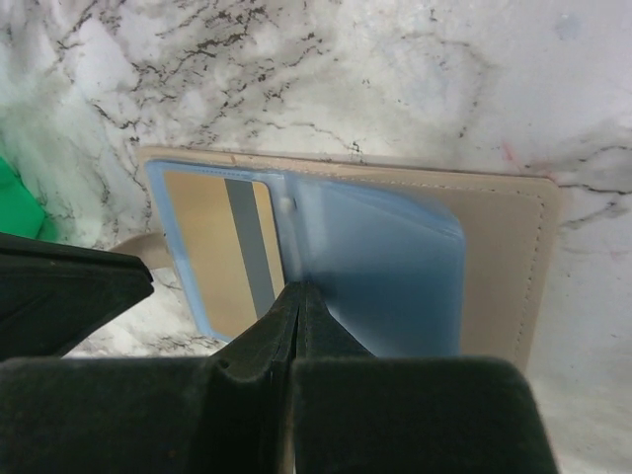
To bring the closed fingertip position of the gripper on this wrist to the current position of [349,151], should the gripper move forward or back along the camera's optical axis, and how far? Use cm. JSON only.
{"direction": "back", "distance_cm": 3.3}

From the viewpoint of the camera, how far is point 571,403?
11.6cm

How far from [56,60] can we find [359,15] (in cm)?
15.2

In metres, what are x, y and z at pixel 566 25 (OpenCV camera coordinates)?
(0.049, -0.043, 0.076)

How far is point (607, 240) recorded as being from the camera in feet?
0.30

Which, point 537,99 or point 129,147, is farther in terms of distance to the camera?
point 129,147

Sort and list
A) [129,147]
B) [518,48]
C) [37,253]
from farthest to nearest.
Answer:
1. [129,147]
2. [37,253]
3. [518,48]

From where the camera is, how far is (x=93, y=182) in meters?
0.21

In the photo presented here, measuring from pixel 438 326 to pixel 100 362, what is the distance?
0.11 meters

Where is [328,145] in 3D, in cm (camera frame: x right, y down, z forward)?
(0.3, -2.9, 11.8)

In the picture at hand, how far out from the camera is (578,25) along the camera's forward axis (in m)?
0.07

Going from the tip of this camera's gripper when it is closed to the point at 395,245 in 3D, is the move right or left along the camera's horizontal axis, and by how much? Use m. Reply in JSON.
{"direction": "right", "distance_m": 0.029}

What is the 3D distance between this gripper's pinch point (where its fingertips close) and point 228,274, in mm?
40

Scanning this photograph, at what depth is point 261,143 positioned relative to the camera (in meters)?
0.13

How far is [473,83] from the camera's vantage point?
0.09m

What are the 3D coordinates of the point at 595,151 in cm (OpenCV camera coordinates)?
(6.0, -1.9, 8.3)

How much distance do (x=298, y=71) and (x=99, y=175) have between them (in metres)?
0.14

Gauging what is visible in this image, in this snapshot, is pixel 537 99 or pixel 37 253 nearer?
pixel 537 99

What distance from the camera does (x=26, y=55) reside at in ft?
0.60

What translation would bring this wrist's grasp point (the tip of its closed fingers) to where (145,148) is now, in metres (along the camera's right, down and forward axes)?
(-0.069, -0.059, 0.019)

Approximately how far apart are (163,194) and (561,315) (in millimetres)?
155

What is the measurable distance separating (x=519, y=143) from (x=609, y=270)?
0.125ft

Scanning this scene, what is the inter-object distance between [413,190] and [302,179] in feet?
0.12

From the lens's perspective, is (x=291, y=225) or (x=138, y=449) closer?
(x=138, y=449)

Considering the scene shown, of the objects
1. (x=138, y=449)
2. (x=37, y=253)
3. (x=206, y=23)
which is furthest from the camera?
(x=37, y=253)

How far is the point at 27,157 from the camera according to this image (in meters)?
0.24

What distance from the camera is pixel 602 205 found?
0.287ft
